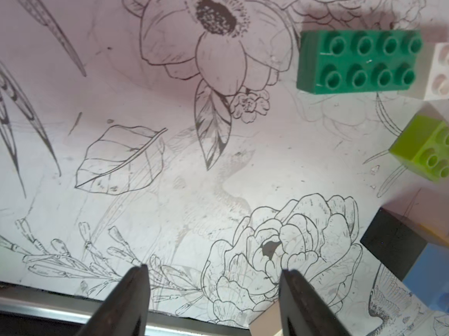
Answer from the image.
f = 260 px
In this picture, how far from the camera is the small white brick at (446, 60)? 15.0cm
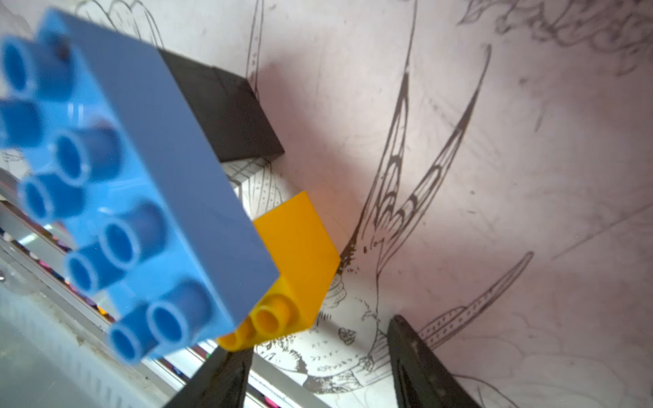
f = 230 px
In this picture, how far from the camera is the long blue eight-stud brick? 4.1cm
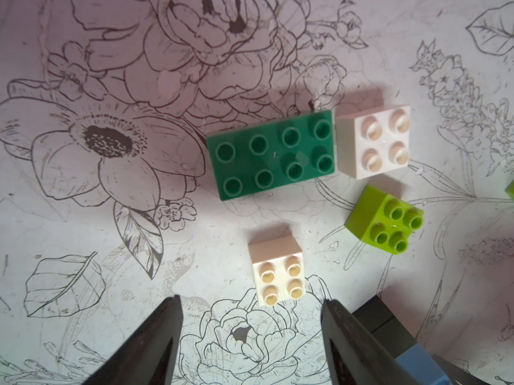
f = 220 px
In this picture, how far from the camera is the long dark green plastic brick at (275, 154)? 10.9cm
